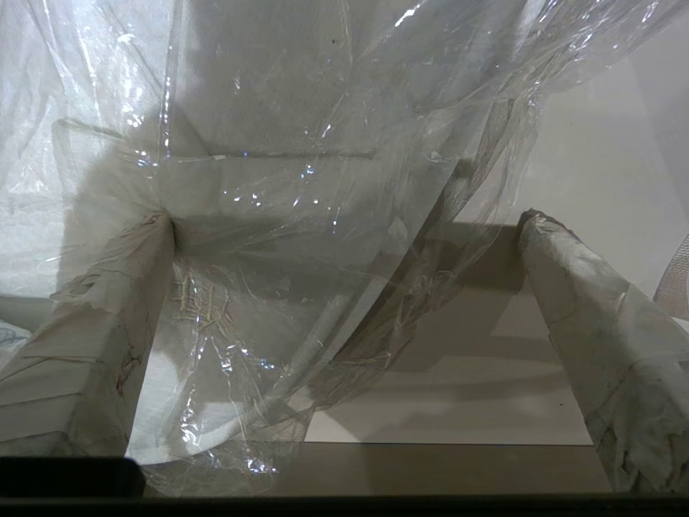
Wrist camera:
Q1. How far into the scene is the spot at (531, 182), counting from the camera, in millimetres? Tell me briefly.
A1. The spot at (531, 182) has a depth from the camera of 123 millimetres.

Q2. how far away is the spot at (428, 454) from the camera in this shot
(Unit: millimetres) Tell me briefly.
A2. The z-distance from the camera to the spot at (428, 454) is 163 millimetres.

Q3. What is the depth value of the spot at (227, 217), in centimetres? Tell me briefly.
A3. In camera coordinates, the spot at (227, 217) has a depth of 11.8 centimetres.

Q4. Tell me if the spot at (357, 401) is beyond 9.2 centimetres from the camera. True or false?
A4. True.

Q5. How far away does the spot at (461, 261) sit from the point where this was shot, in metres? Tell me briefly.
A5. Looking through the camera, the spot at (461, 261) is about 0.130 metres away.

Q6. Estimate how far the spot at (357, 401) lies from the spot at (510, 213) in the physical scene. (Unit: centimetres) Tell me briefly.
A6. The real-world distance between the spot at (510, 213) and the spot at (357, 401) is approximately 7.6 centimetres.

